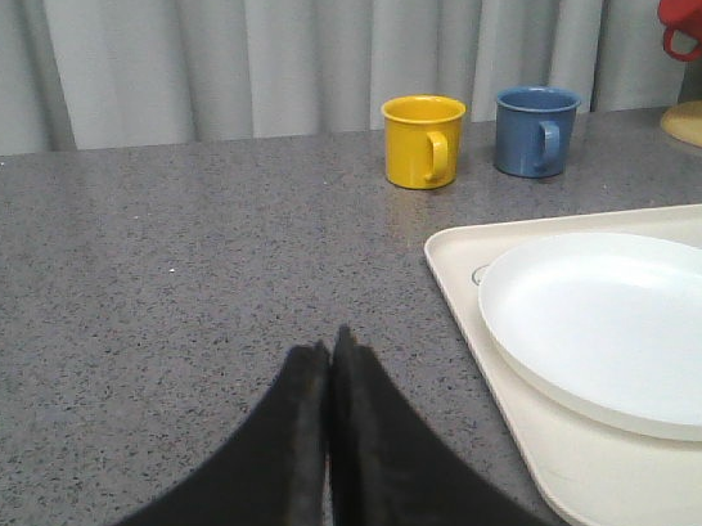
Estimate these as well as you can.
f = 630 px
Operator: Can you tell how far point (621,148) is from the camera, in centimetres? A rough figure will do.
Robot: Roughly 68 centimetres
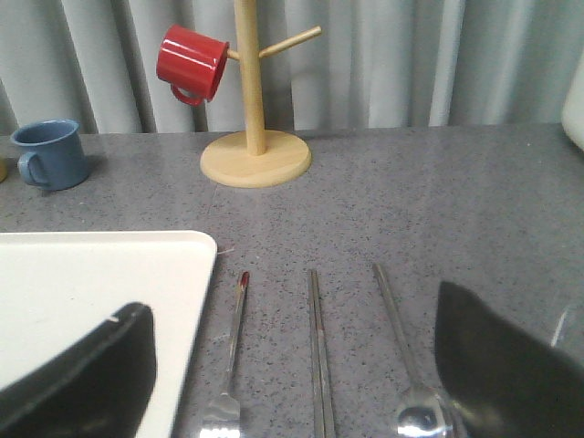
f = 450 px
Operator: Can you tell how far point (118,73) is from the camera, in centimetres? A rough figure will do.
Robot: Roughly 68 centimetres
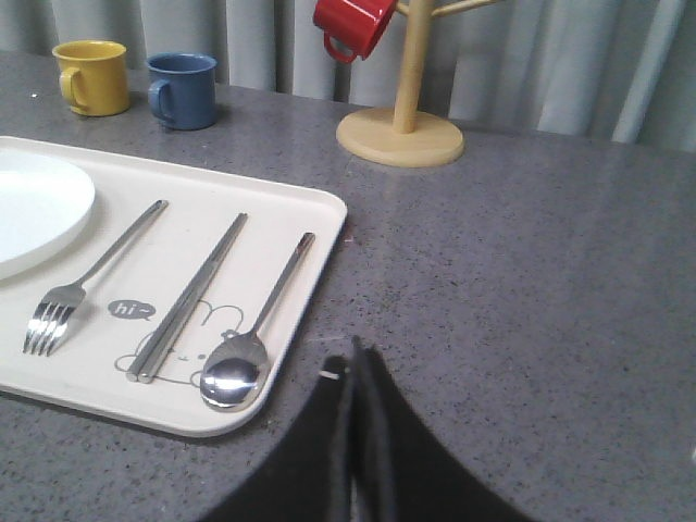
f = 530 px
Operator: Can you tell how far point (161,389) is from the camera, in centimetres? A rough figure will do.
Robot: Roughly 30 centimetres
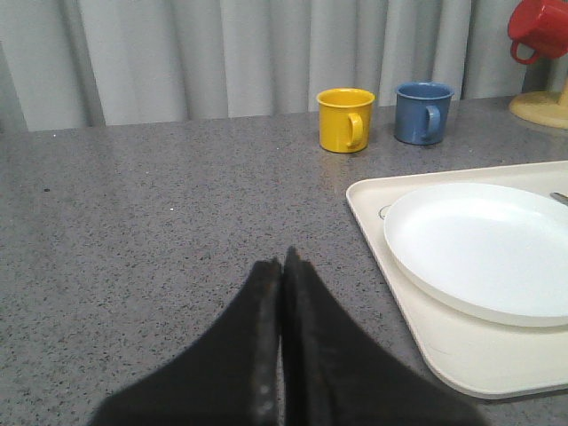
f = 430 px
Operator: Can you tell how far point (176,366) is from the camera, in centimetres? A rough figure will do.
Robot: Roughly 7 centimetres
